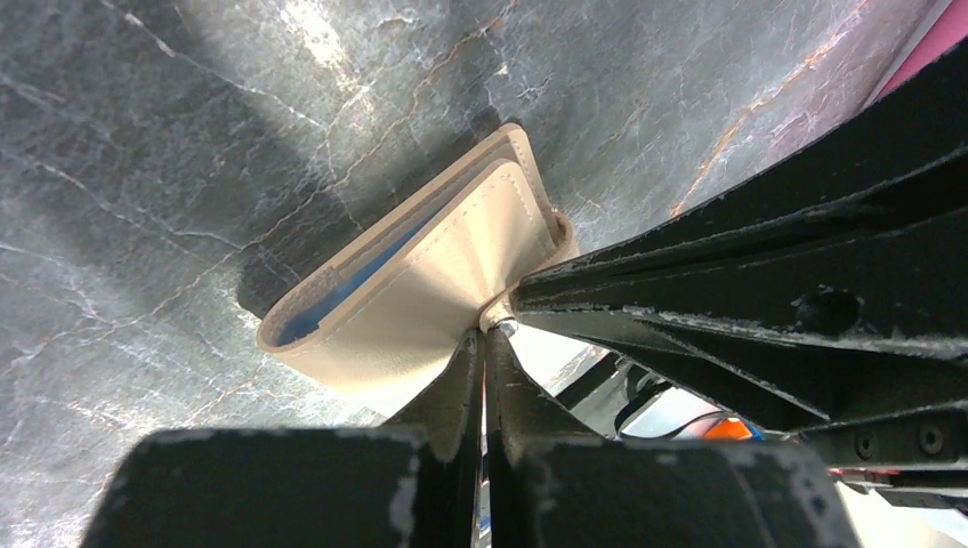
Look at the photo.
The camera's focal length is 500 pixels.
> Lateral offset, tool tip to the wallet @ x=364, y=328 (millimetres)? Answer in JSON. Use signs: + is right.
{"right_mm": -29}
